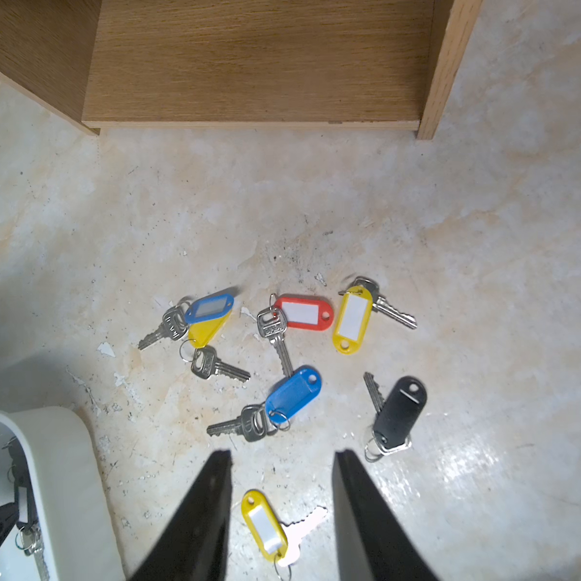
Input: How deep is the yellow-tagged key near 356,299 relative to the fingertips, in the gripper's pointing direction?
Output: Along where the gripper points, the separation between its tips and the yellow-tagged key near 356,299 is 0.152 m.
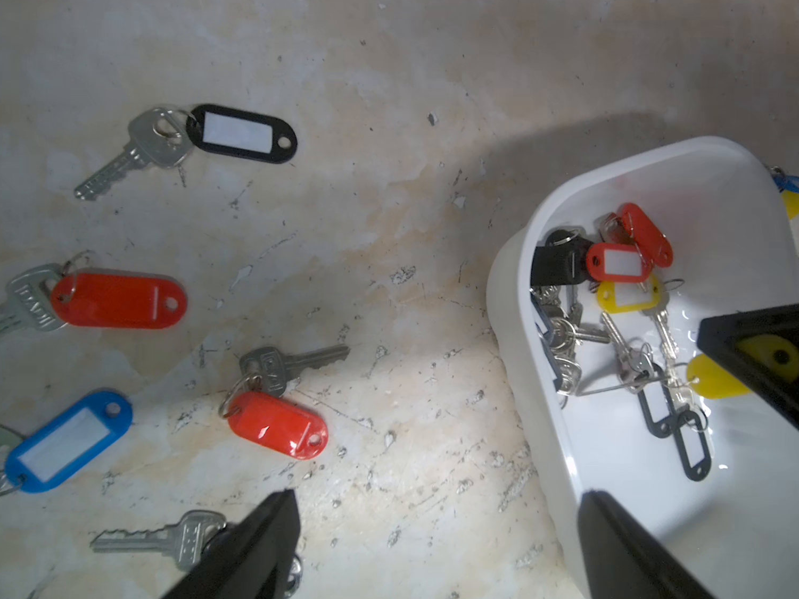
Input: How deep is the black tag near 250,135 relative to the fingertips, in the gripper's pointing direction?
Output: Along where the gripper points, the separation between its tips and the black tag near 250,135 is 0.132 m.
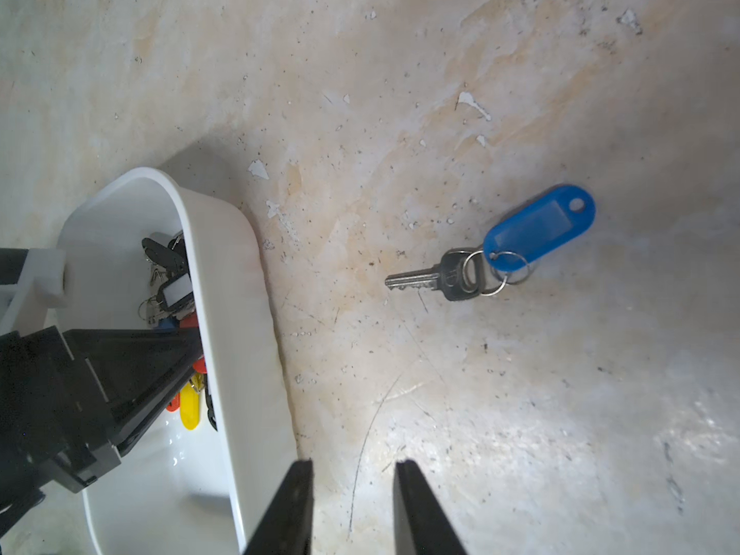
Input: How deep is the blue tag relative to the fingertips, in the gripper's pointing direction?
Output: Along where the gripper points, the separation between its tips and the blue tag is 0.087 m.
